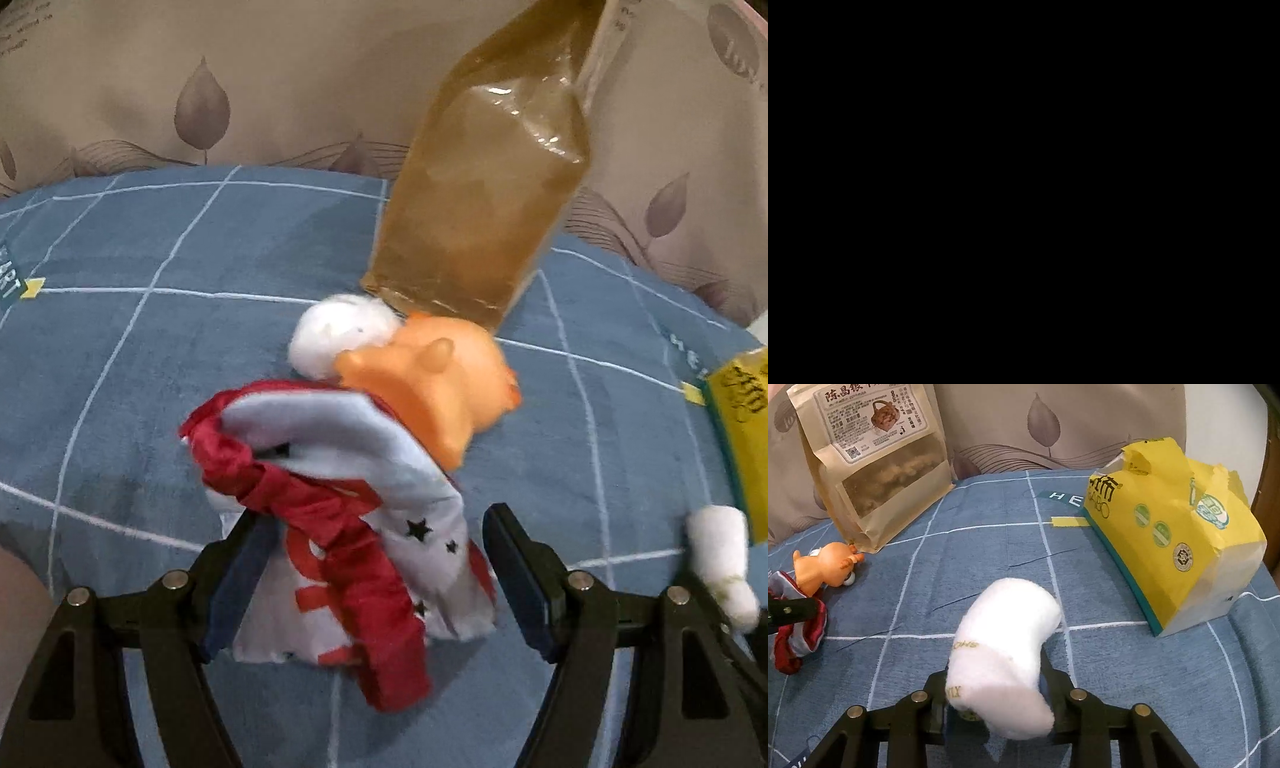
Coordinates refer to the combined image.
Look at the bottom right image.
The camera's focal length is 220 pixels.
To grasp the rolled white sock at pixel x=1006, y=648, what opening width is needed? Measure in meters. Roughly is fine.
approx. 0.04 meters
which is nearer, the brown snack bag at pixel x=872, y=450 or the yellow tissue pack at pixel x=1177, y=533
the yellow tissue pack
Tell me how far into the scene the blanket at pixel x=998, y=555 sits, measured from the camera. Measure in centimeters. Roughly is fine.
approx. 19 centimeters
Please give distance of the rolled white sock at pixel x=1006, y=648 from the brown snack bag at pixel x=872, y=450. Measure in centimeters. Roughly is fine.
approx. 24 centimeters
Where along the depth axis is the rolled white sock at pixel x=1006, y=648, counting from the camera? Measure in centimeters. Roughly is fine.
approx. 9 centimeters
